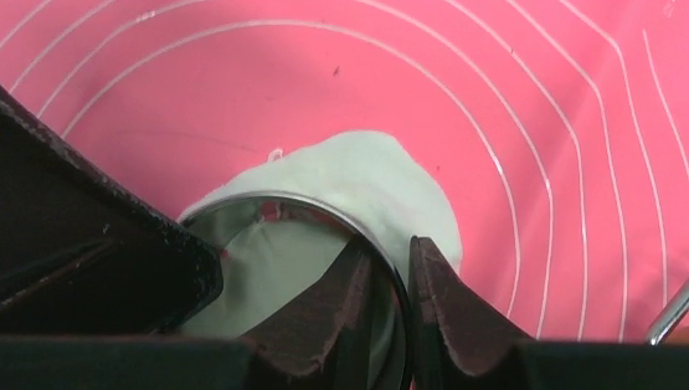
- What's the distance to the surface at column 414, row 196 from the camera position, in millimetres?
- 159 millimetres
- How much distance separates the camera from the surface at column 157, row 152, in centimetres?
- 16.7 centimetres
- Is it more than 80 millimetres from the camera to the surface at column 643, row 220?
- yes
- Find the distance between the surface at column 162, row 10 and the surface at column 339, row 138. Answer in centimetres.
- 6.8 centimetres
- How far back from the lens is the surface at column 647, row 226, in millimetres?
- 156 millimetres
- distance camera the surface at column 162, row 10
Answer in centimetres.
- 16.9 centimetres
